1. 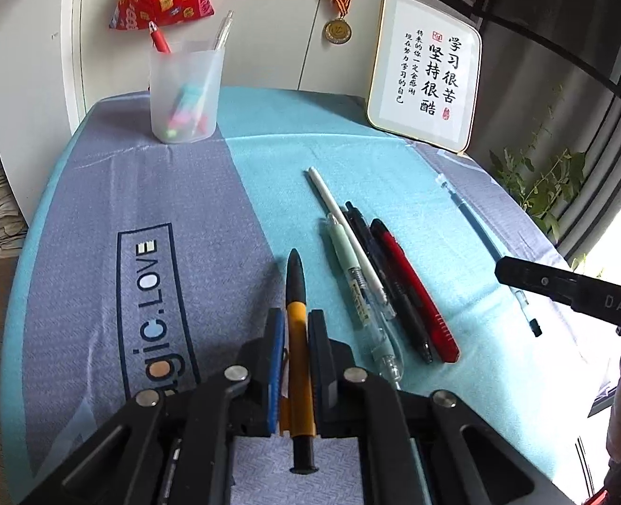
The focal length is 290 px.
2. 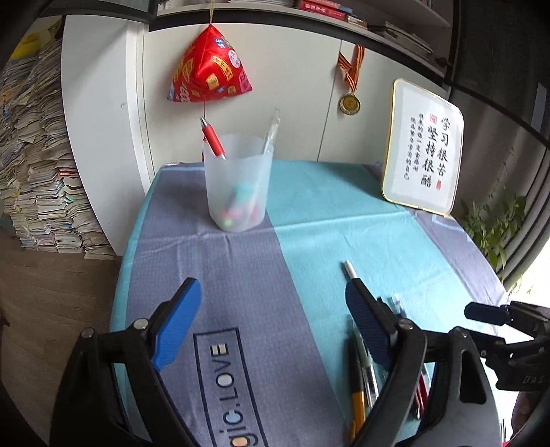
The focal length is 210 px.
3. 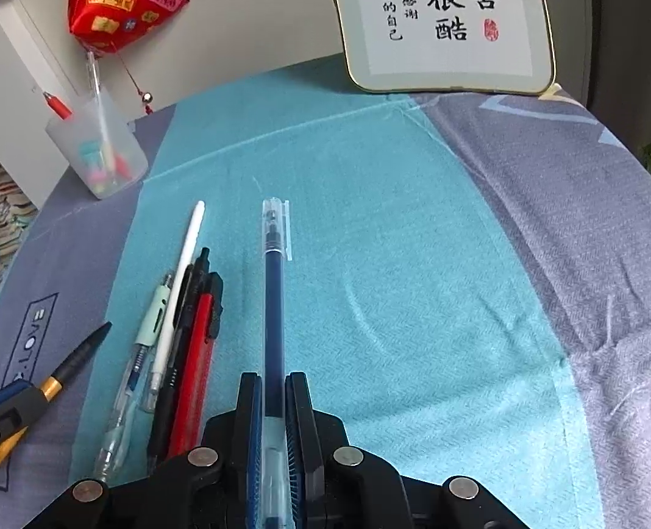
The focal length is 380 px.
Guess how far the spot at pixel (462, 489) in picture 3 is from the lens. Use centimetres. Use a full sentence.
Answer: Along the camera's viewing axis, the spot at pixel (462, 489) in picture 3 is 6.5 centimetres out.
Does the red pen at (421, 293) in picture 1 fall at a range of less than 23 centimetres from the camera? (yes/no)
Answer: Yes
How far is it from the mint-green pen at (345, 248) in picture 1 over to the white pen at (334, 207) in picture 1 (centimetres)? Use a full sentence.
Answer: As the crow flies, the mint-green pen at (345, 248) in picture 1 to the white pen at (334, 207) in picture 1 is 4.5 centimetres.
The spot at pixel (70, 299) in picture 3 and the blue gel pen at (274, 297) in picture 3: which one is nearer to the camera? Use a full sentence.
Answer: Between the spot at pixel (70, 299) in picture 3 and the blue gel pen at (274, 297) in picture 3, the one more in the foreground is the blue gel pen at (274, 297) in picture 3.
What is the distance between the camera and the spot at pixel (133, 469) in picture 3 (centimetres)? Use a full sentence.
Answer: Along the camera's viewing axis, the spot at pixel (133, 469) in picture 3 is 14.4 centimetres out.
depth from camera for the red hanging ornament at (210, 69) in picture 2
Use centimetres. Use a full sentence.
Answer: The camera's distance to the red hanging ornament at (210, 69) in picture 2 comes out to 29.2 centimetres.
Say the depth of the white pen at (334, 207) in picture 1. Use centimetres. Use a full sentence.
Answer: Judging by eye, the white pen at (334, 207) in picture 1 is 22.6 centimetres from the camera.
